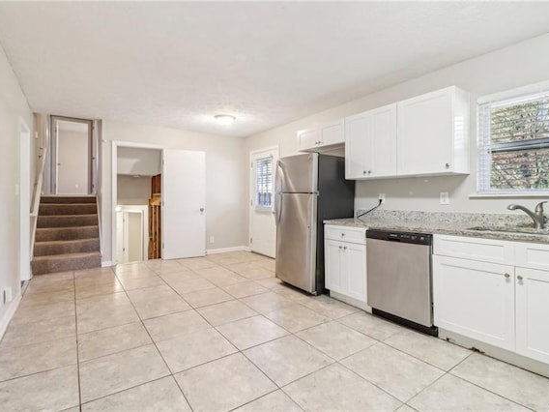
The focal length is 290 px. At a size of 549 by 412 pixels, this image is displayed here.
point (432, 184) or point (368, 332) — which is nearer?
point (368, 332)

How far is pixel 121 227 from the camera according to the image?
26.8ft

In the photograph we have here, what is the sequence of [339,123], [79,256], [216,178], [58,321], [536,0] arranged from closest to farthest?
1. [536,0]
2. [58,321]
3. [339,123]
4. [79,256]
5. [216,178]

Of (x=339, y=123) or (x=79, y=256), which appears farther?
(x=79, y=256)

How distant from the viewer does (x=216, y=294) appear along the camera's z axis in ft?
11.2

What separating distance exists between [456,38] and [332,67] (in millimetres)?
1026

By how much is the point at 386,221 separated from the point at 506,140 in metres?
1.29

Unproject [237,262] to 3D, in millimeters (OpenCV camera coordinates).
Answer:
(-648, 976, 5031)

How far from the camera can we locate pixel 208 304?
3111 millimetres

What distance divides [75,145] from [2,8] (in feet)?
20.2

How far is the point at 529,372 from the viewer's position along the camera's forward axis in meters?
1.95

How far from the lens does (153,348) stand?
7.19ft

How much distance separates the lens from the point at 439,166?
2.63m

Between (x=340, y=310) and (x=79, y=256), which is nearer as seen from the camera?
(x=340, y=310)

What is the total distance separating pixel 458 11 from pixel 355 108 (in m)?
1.73

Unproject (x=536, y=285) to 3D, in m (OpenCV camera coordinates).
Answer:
(1.69, 0.51, 1.91)

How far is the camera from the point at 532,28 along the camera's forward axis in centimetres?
226

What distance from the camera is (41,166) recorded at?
5.13 m

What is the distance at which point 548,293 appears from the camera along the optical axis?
187 cm

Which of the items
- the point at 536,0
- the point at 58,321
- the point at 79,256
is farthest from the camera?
the point at 79,256

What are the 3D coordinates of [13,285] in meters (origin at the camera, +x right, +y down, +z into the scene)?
(-2.61, 0.80, 2.86)

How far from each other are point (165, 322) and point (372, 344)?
180cm

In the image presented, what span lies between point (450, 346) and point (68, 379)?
2698 millimetres
